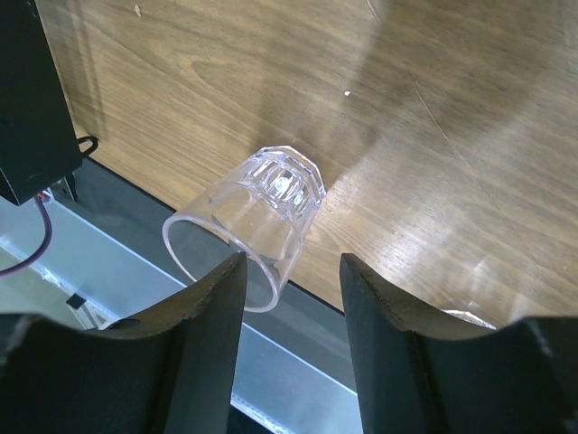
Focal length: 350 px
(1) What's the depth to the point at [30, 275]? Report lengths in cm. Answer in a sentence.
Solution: The point at [30, 275] sits 75 centimetres from the camera.
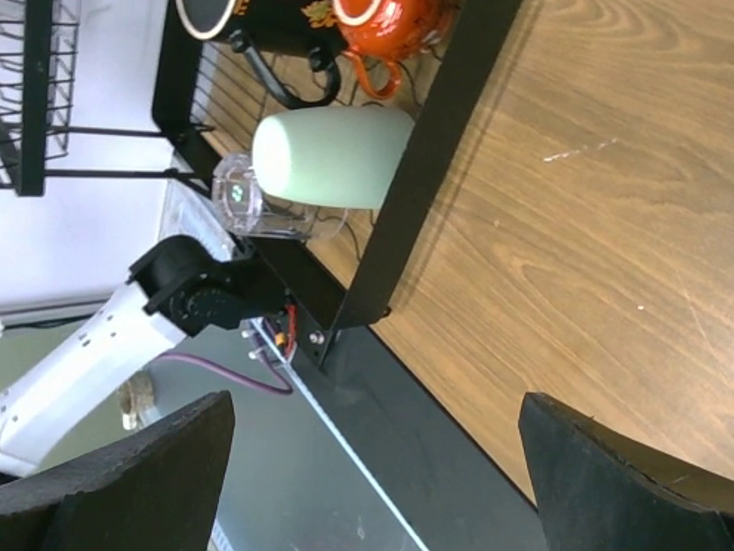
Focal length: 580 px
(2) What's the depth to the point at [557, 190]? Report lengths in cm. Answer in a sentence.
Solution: The point at [557, 190] sits 38 centimetres from the camera.
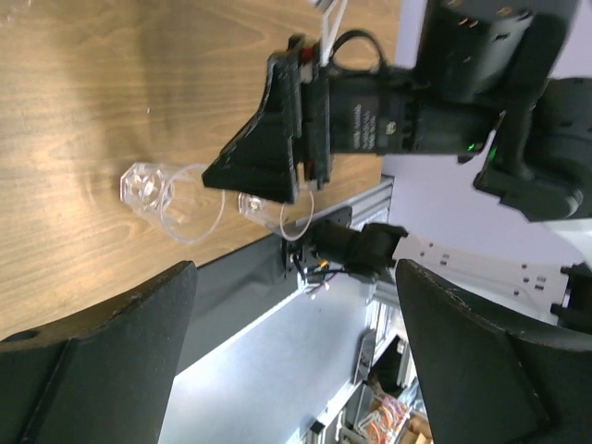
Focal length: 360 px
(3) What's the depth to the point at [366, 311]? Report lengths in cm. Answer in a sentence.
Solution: The point at [366, 311] sits 91 centimetres from the camera.
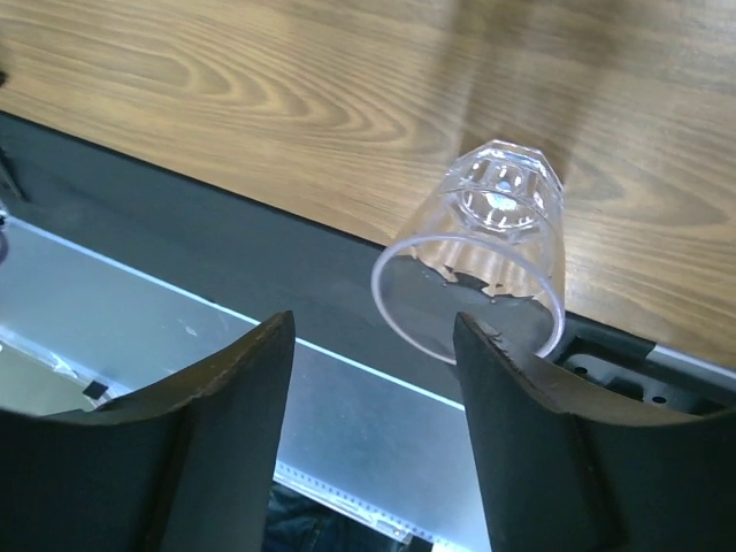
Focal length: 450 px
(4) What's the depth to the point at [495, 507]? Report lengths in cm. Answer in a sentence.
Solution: The point at [495, 507] sits 10 centimetres from the camera.
